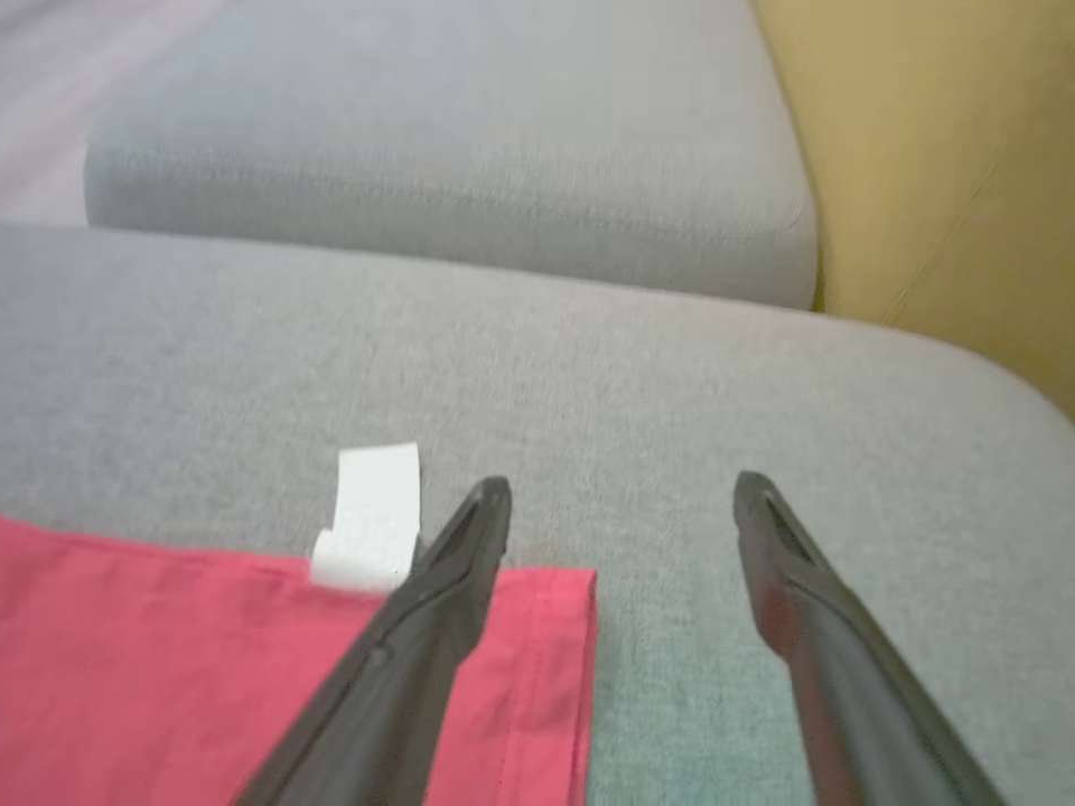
Could you estimate how far the yellow cushion is from the camera? -> 0.302 m
Does the white tag surpass 0.014 m in width? -> yes
